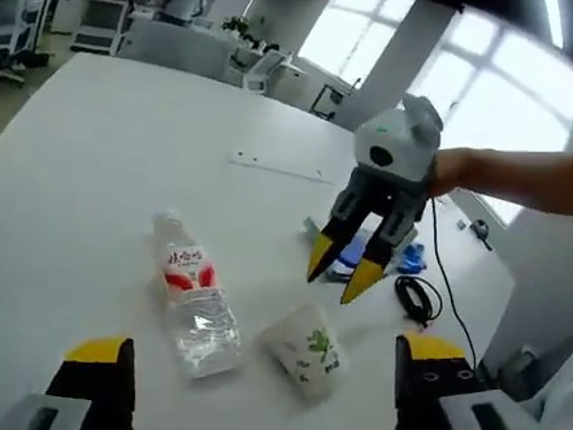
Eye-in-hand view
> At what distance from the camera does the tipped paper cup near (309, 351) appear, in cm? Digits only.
22.6
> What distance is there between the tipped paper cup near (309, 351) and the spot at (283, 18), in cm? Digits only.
595.1
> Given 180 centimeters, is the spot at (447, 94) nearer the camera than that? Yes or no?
No.
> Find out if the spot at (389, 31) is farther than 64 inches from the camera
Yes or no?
Yes.
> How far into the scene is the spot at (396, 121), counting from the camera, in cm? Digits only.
22.2
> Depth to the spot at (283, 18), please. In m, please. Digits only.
4.532
